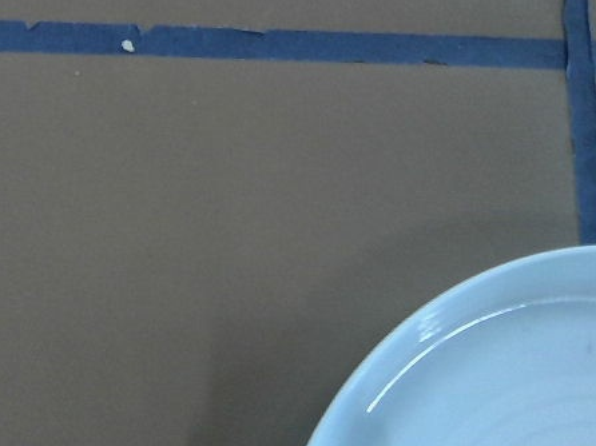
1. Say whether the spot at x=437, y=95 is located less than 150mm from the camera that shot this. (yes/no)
no
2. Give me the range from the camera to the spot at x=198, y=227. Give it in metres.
0.174
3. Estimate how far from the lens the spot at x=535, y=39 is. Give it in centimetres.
19.5
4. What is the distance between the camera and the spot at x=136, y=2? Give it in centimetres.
17.8
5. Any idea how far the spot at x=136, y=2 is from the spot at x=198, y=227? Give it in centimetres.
7.0
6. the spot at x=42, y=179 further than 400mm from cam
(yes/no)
no
